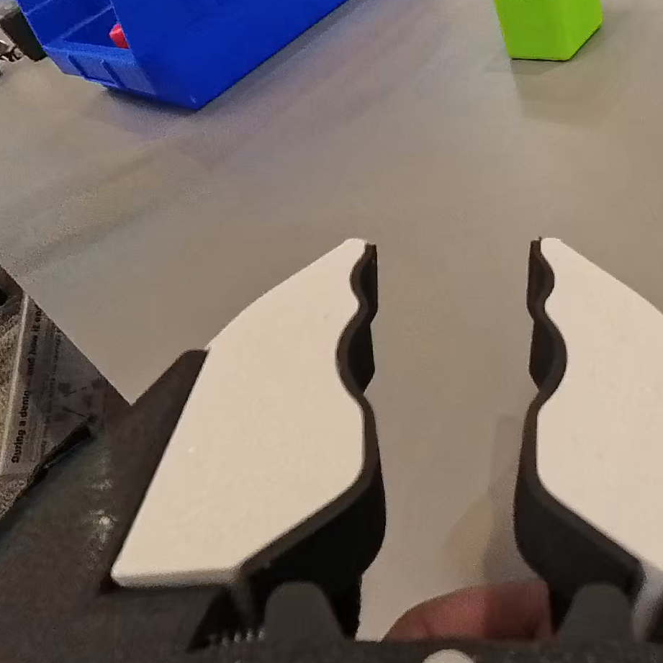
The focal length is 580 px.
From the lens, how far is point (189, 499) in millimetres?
76

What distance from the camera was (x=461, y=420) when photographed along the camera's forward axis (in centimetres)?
18.3

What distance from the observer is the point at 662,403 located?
76mm

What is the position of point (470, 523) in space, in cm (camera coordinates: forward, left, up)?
(16.2, -4.1, -5.3)

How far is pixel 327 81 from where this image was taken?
396mm

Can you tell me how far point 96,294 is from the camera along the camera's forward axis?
1.116ft

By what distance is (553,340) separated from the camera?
9.1cm

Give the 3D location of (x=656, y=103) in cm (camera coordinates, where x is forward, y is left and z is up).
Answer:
(23.1, -14.8, 10.4)

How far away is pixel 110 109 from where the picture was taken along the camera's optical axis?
54.4 centimetres

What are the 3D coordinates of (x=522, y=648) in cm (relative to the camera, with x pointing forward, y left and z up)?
(5.2, -1.8, -2.8)

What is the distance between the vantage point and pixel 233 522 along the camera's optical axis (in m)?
0.073

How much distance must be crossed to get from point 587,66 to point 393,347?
0.190 m

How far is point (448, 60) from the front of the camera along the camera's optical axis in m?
0.342
